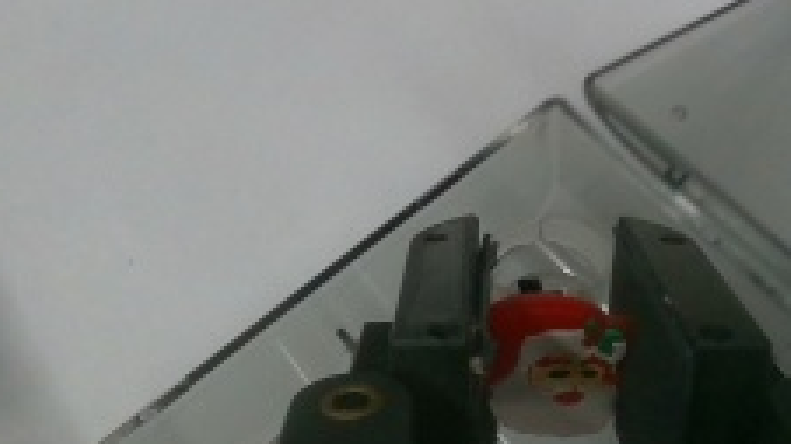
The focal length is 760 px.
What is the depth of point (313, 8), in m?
0.227
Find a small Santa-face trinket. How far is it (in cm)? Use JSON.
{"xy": [558, 340], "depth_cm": 8.8}
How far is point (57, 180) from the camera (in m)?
0.209
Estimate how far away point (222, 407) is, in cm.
17.4
